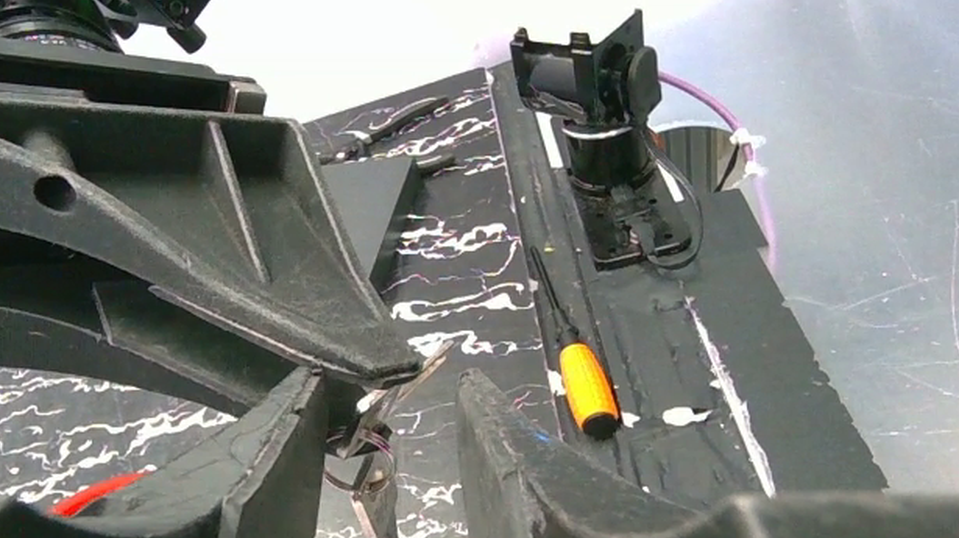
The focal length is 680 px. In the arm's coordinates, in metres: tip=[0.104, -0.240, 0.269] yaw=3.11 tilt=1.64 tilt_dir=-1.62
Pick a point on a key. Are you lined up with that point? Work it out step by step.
Key: pixel (376, 485)
Spot straight below the gripper: (388, 376)
Gap right in the picture: about -0.009 m
Gap up in the picture: about -0.015 m
Picture right, in the arm's axes = (cos(yaw), sin(yaw)) = (cos(3.11), sin(3.11)) = (-1.000, 0.032)
Picture up, in the arm's axes = (-sin(yaw), cos(yaw)) = (-0.032, -1.000)
Move = gap right * picture right + gap up * picture up = -0.009 * (-1.000, 0.032) + (-0.015) * (-0.032, -1.000) = (0.009, 0.015) m
Goal = tip + move = (0.104, -0.240) + (0.009, 0.015) = (0.113, -0.225) m
Distance to move = sqrt(0.009^2 + 0.015^2) = 0.017 m
Lined up (within 0.02 m)? 0.017 < 0.02, so yes
